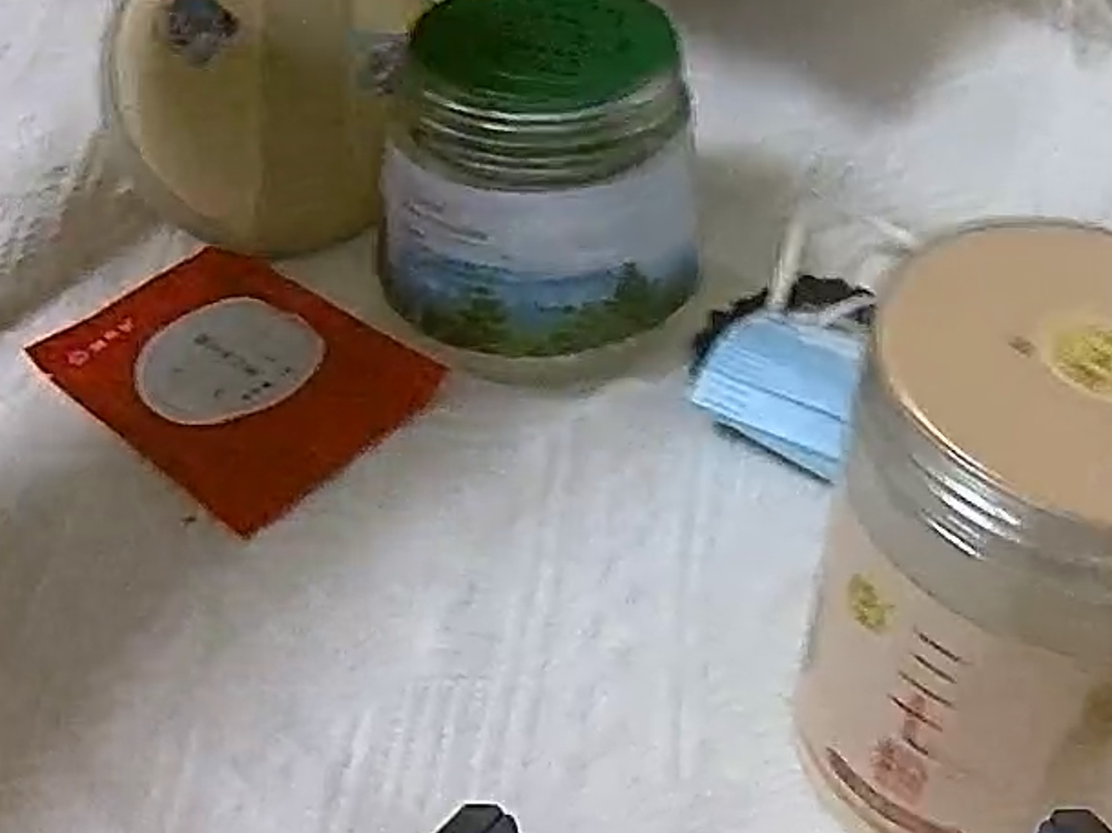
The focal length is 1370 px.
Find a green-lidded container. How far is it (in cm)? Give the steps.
Position in the image: (535, 185)
Edge pixels: (383, 170), (693, 170)
Size in pixels = 693 - 383 = 310 px
True size ~ 7.2 cm
Depth = focal length * true size / size in pixels = 1370 * 7.2 / 310 = 31.8 cm
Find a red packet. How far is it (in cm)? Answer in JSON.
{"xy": [241, 381], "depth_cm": 31.9}
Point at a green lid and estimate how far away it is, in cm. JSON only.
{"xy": [545, 44], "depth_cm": 29.5}
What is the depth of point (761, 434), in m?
0.307
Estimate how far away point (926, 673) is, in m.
0.210
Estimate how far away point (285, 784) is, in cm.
24.5
